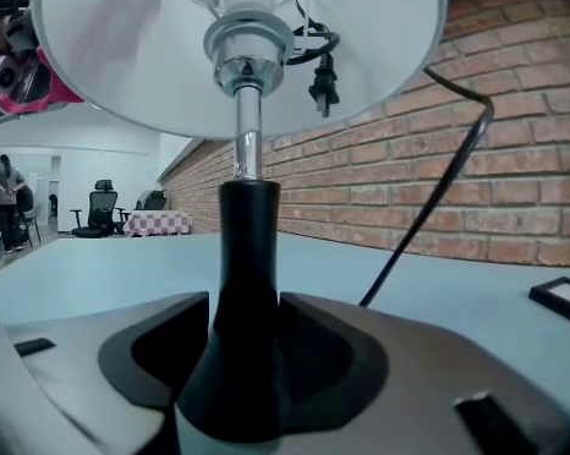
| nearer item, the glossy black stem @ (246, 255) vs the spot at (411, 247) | The glossy black stem @ (246, 255) |
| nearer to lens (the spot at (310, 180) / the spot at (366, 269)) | The spot at (366, 269) |
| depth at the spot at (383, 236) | 491 mm |
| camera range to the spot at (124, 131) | 2996 mm |
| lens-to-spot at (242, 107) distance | 83 mm |
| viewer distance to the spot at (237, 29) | 65 mm |
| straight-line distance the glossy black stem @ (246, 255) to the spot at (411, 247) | 489 mm |
